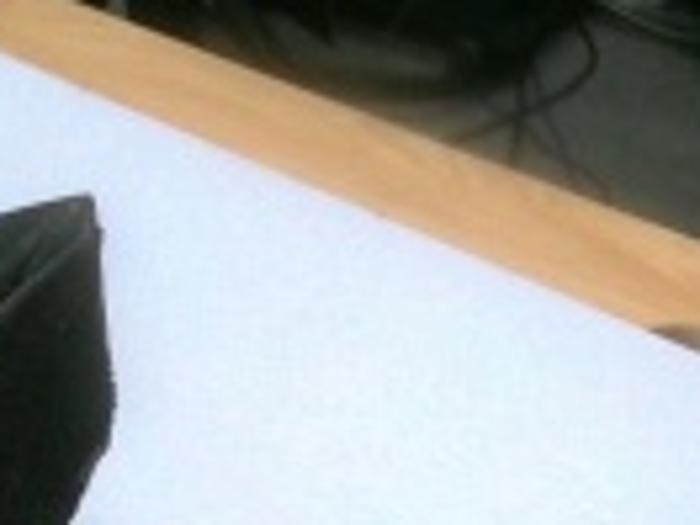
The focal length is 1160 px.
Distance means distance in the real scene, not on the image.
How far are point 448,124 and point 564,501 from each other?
1.526 m

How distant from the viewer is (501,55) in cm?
199.5

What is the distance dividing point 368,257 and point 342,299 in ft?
0.102

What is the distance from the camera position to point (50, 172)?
1.894ft

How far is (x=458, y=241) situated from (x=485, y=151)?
128.8 centimetres

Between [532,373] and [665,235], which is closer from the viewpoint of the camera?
[532,373]

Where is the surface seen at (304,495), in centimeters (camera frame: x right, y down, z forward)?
(-1.5, 8.1, 41.1)

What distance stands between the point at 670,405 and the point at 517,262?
13.0cm

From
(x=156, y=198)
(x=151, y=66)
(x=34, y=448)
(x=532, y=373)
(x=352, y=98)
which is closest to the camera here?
(x=34, y=448)

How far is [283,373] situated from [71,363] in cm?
37.2

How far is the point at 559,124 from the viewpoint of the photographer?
190.0cm

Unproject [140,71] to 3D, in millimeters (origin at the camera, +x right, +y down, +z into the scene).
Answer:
(-124, -116, 702)

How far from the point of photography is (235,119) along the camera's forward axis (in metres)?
0.657

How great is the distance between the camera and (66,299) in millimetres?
89

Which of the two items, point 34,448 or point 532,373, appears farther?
point 532,373

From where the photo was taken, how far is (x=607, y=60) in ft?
6.835

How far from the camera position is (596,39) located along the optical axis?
214.7 cm

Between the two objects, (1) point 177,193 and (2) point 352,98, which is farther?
(2) point 352,98

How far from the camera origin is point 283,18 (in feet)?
5.936

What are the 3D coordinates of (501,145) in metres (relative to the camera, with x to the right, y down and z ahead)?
(0.247, -0.190, 1.850)

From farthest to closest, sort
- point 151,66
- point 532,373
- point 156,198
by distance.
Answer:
1. point 151,66
2. point 156,198
3. point 532,373

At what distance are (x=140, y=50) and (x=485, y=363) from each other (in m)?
0.361

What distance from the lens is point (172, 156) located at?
23.15 inches
